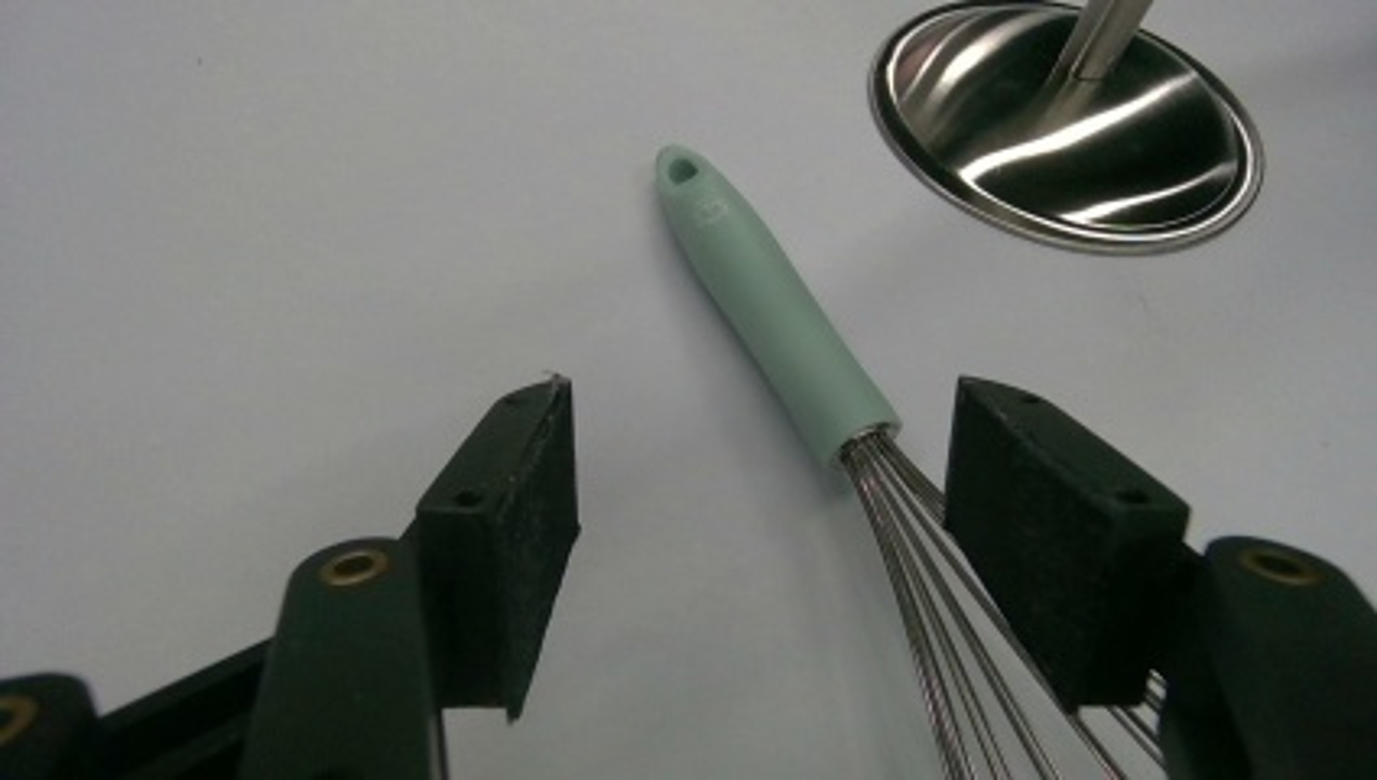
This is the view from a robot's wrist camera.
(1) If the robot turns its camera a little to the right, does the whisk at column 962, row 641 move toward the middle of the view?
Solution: yes
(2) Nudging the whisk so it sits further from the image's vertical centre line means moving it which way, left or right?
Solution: right
